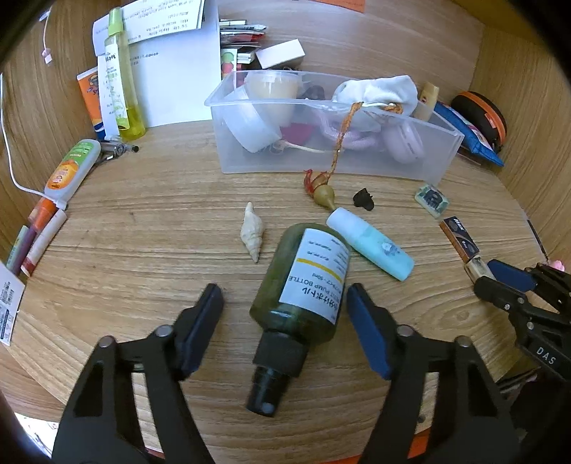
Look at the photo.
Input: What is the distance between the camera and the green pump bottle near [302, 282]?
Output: 9.0 centimetres.
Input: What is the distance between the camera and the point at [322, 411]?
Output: 8.4 centimetres.
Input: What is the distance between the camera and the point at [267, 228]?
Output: 16.0 centimetres.
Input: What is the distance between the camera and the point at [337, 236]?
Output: 11.2 centimetres.
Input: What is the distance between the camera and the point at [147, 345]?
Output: 6.1 centimetres.
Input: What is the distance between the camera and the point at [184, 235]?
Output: 15.0 centimetres.
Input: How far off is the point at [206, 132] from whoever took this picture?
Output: 25.6 centimetres.
